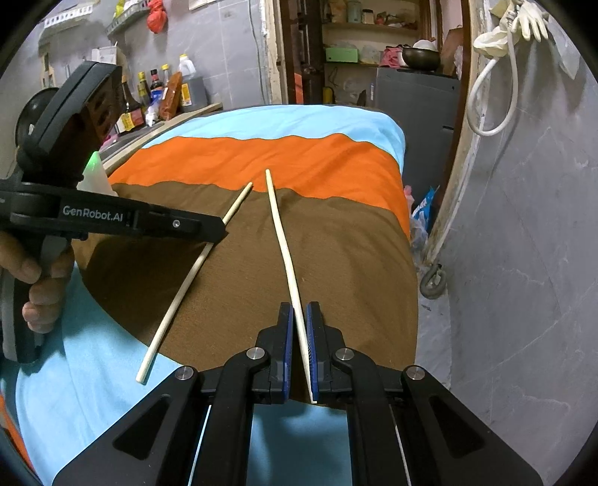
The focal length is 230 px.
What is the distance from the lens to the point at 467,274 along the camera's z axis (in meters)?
0.740

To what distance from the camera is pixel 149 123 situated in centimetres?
65.7

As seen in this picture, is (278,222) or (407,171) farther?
(407,171)

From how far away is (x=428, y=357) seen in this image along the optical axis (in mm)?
718

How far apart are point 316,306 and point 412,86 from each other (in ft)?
3.758

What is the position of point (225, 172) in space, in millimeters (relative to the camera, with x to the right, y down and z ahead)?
(-84, -91, 251)

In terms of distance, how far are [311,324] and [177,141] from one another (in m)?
0.421

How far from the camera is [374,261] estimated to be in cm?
15.2

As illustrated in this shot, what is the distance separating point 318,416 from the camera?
8.6 centimetres

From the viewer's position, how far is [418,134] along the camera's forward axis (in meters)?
0.928

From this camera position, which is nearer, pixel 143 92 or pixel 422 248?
pixel 143 92

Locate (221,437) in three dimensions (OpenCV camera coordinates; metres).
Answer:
(-0.019, 0.048, 0.042)

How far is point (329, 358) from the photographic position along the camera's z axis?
0.258 ft

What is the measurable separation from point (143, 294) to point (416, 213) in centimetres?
123.0

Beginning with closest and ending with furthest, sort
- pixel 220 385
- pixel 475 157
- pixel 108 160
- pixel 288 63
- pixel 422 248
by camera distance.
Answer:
pixel 220 385 < pixel 108 160 < pixel 475 157 < pixel 288 63 < pixel 422 248

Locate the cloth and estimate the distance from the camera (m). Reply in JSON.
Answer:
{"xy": [336, 262], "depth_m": 0.149}

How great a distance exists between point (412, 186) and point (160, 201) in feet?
4.098

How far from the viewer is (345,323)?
12.0 cm
